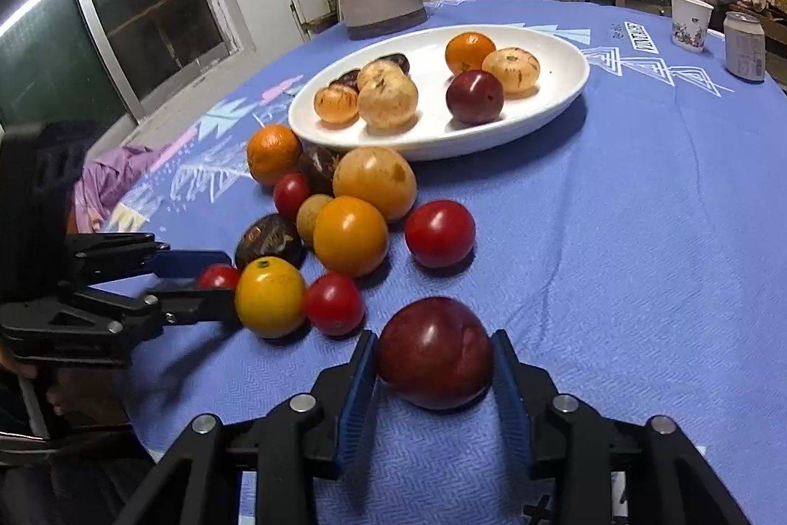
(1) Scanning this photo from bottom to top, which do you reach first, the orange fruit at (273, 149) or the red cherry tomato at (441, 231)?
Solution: the red cherry tomato
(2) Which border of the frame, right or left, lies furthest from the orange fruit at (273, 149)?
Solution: right
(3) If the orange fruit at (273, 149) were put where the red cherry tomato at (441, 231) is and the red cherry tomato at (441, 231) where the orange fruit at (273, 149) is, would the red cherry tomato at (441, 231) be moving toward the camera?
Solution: no
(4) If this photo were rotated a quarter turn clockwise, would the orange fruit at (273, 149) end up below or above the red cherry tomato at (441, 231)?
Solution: above
